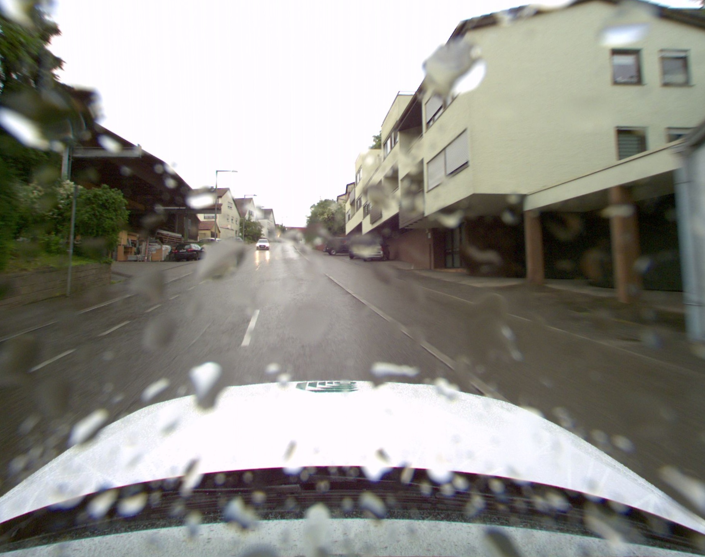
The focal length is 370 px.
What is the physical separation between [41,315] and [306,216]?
4949cm

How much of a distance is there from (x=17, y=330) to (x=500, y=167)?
12965 millimetres

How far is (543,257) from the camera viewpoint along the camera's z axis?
40.0 ft

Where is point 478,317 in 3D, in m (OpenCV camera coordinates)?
(2.40, 0.71, 7.54)

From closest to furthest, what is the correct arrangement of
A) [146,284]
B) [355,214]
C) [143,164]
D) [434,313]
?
1. [434,313]
2. [146,284]
3. [143,164]
4. [355,214]

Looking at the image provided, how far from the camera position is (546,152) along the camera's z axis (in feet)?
39.8

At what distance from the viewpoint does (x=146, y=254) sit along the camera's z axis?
2837 cm

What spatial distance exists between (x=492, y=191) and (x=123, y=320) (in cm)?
1020

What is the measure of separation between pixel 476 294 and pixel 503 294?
0.73 meters

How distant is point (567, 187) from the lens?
33.9 feet

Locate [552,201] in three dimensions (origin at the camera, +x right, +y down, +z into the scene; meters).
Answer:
(5.64, -2.19, 10.93)

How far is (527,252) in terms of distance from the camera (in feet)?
40.1

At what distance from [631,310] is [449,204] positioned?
6.66 m

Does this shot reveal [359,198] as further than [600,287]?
Yes

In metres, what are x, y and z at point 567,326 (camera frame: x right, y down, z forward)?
(3.71, 0.79, 6.96)

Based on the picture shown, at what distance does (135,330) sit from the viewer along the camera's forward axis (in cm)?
652

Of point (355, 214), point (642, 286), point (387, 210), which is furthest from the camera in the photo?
point (355, 214)

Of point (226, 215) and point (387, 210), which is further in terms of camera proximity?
point (226, 215)

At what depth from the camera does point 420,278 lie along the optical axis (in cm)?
1526

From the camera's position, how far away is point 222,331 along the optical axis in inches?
258

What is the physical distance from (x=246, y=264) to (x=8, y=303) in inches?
696

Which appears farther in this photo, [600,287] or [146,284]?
[146,284]

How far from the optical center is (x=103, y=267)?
40.4ft
